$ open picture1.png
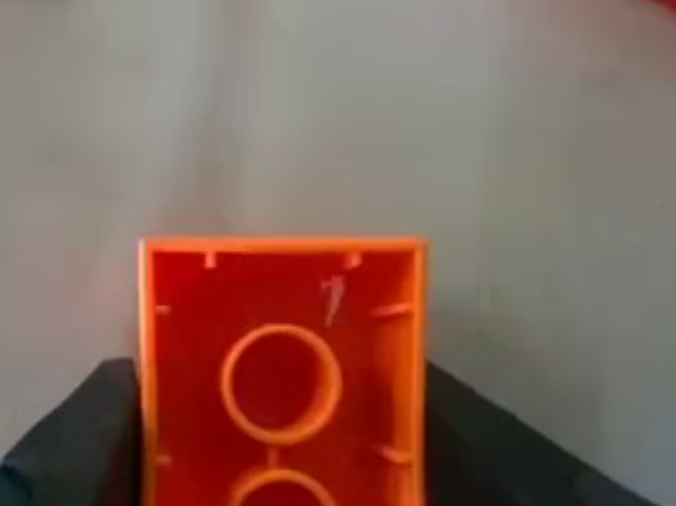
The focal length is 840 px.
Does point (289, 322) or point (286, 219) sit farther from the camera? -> Point (286, 219).
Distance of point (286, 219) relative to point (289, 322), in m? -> 0.028m.
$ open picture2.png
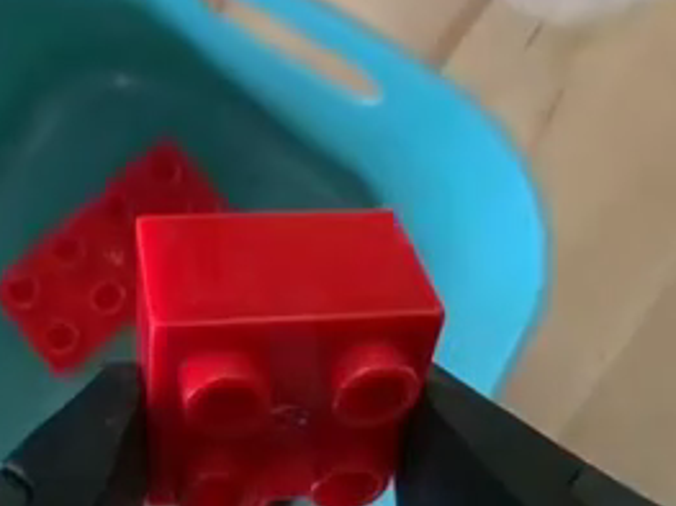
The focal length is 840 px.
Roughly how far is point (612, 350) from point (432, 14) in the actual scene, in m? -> 0.111m.
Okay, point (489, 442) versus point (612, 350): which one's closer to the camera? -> Point (489, 442).
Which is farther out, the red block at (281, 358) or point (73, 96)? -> Point (73, 96).
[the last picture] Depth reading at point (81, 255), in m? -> 0.218m.
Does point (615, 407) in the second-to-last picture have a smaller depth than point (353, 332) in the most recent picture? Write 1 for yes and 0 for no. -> 0
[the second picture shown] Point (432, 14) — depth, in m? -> 0.256m.
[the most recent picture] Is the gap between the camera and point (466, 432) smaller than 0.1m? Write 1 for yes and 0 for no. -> 1
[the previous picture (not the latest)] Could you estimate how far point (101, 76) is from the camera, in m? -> 0.112m.
